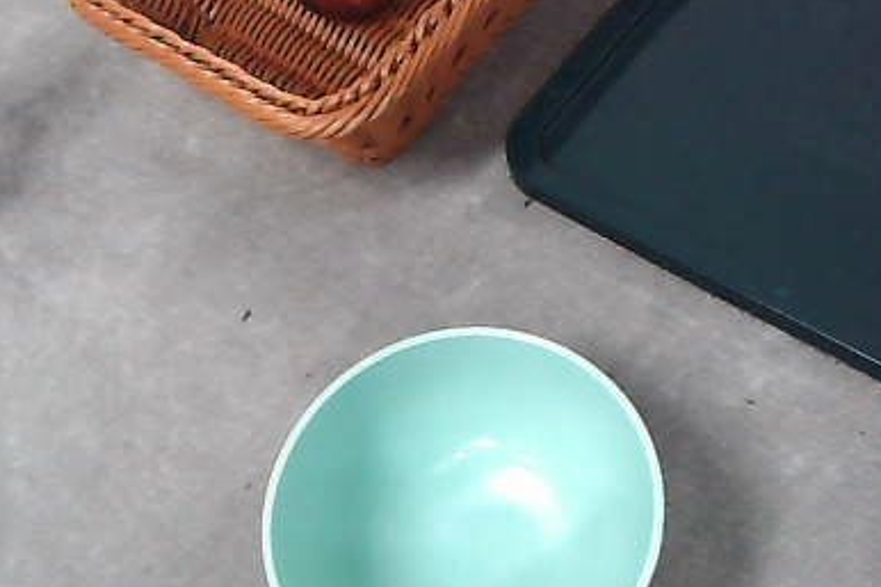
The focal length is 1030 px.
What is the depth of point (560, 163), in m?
0.406
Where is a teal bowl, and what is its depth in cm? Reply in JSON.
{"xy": [462, 510], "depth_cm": 35.7}
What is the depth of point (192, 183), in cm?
46.8
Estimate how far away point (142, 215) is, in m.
0.469
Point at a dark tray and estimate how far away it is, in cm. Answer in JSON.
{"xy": [827, 135], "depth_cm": 37.3}
